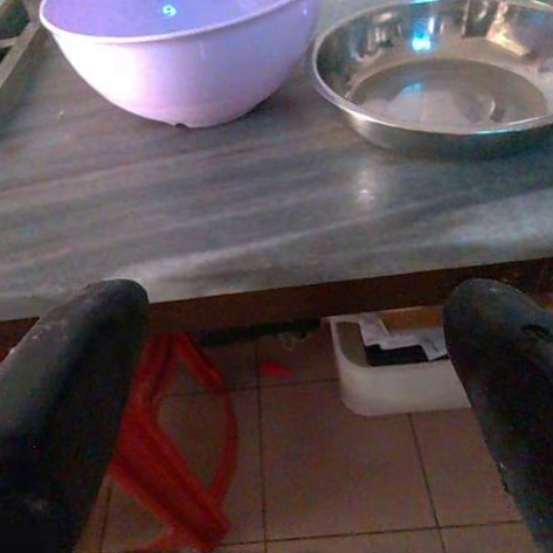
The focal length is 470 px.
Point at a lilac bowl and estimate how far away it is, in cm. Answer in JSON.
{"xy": [184, 54], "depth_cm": 19.2}
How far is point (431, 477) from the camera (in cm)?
79.4
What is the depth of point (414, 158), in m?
0.217
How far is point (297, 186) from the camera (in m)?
0.213
